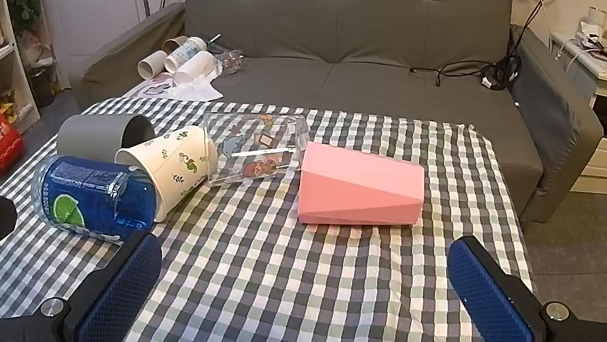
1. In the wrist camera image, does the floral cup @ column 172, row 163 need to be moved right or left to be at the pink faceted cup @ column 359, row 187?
Right.
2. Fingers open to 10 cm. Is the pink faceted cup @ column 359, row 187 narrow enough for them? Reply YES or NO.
YES.
